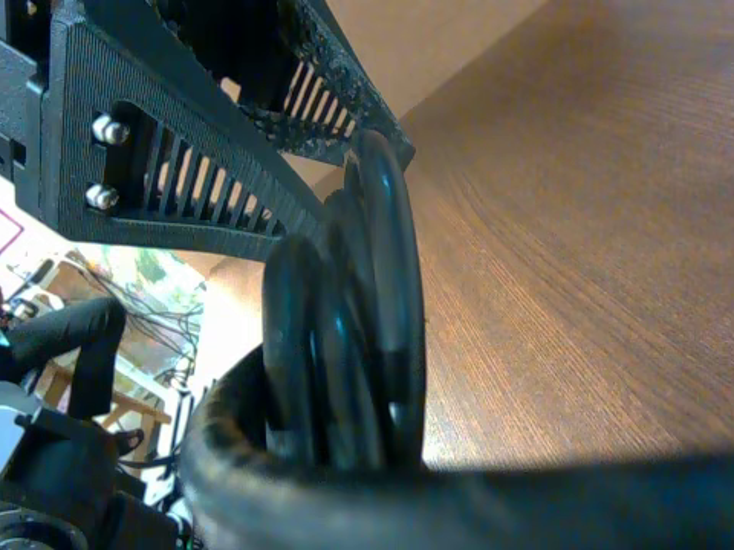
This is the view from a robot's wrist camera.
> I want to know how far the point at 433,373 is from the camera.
around 38.0 centimetres
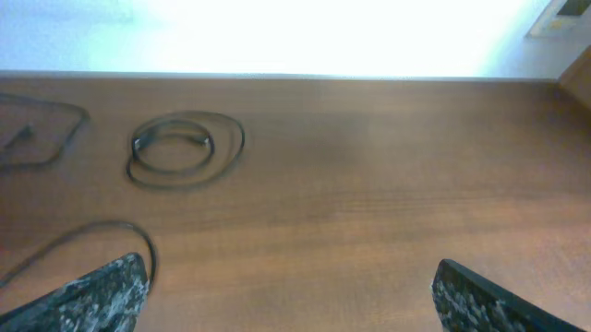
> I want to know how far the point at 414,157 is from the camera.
around 63.4 centimetres
